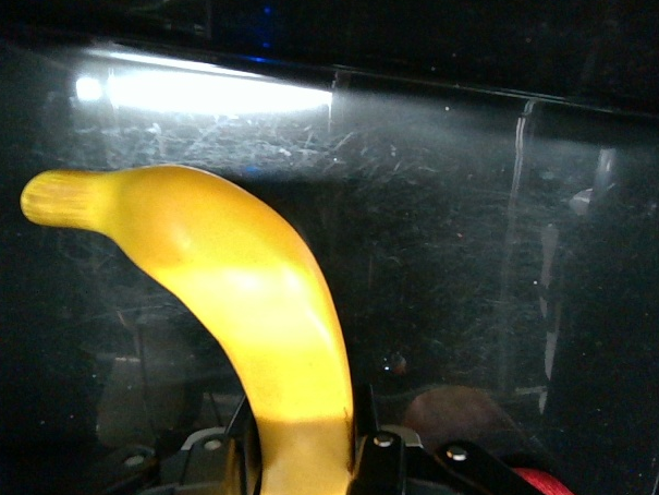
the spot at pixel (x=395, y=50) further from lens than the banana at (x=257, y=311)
yes
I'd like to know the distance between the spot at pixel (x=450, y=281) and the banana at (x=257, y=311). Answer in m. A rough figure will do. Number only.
0.09
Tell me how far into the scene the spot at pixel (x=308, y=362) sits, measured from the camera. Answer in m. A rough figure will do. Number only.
0.12
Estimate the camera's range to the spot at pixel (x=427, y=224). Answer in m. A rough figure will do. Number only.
0.16
